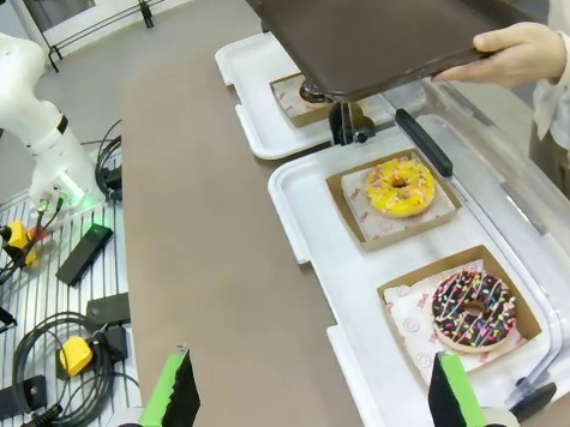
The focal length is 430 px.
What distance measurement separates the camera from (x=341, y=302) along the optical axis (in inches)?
19.91

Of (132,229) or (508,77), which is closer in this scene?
(508,77)

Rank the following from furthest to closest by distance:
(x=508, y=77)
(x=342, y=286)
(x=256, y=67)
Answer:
(x=256, y=67) > (x=342, y=286) > (x=508, y=77)

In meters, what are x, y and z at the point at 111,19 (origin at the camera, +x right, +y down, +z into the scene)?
(-1.863, -2.105, 4.123)

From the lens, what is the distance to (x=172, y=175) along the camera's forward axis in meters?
0.74

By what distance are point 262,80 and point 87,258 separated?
0.52 metres

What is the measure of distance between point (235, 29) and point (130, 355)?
3196 mm

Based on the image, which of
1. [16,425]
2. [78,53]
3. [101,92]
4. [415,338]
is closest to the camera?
[415,338]

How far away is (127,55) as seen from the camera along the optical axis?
3552mm

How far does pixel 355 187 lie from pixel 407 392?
0.967 feet

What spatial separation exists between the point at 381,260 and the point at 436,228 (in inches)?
3.39

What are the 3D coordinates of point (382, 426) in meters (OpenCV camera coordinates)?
(0.096, 0.209, 0.386)

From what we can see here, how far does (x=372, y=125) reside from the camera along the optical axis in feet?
2.08

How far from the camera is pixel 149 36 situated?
12.286ft

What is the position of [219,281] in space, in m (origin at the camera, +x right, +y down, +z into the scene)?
(-0.089, 0.090, 0.575)

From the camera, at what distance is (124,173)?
782mm

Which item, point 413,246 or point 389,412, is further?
point 413,246

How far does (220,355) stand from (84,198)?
2.129ft

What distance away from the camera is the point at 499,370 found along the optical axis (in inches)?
15.47

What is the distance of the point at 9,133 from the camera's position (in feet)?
10.39

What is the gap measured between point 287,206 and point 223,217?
0.349ft

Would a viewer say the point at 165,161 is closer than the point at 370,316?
No

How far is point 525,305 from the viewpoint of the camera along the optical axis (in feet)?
1.36
